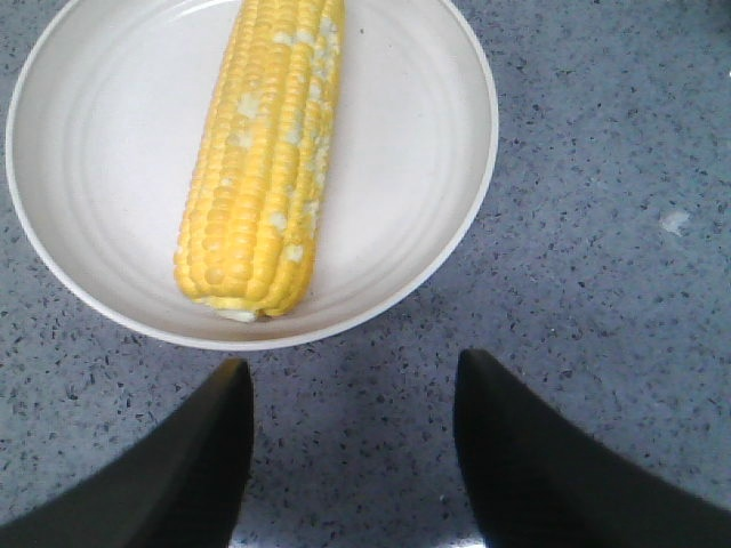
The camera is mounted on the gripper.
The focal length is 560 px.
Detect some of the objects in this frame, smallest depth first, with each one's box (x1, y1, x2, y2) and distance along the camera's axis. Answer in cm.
- yellow corn cob: [175, 0, 345, 321]; 17.9 cm
- white plate: [7, 0, 498, 350]; 24.6 cm

